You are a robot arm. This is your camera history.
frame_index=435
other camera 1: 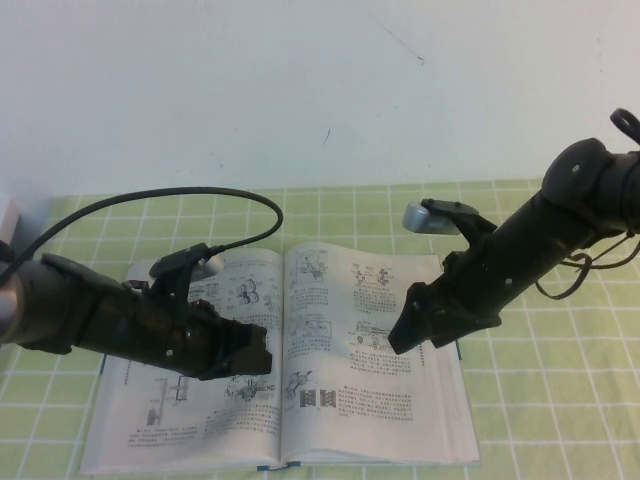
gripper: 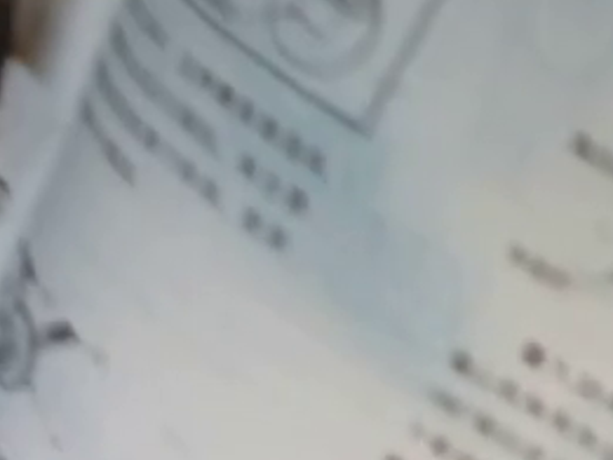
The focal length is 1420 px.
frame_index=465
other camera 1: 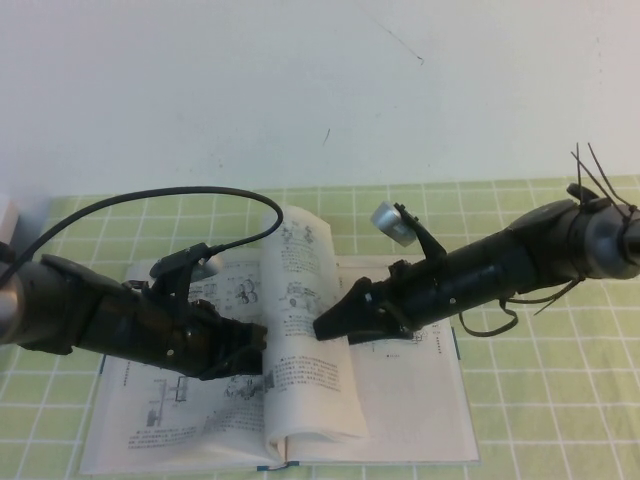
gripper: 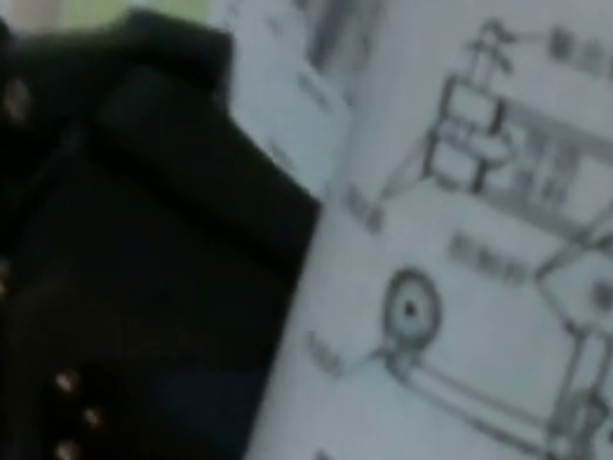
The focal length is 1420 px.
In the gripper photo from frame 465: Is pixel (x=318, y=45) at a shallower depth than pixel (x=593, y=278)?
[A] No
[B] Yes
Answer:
A
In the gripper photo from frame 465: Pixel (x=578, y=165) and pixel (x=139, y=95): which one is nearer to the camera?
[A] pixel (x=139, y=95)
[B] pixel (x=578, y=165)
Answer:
B
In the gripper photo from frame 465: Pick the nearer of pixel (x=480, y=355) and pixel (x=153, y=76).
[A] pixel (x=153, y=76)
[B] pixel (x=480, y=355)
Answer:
B
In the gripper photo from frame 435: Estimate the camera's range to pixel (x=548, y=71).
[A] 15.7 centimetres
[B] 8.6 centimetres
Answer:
A
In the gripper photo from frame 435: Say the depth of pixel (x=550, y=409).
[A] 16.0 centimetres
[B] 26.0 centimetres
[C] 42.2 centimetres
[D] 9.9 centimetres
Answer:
A
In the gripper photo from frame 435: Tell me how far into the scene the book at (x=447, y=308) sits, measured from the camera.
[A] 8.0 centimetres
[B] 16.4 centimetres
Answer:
B
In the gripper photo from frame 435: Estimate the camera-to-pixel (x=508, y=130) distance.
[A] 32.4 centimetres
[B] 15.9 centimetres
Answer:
B
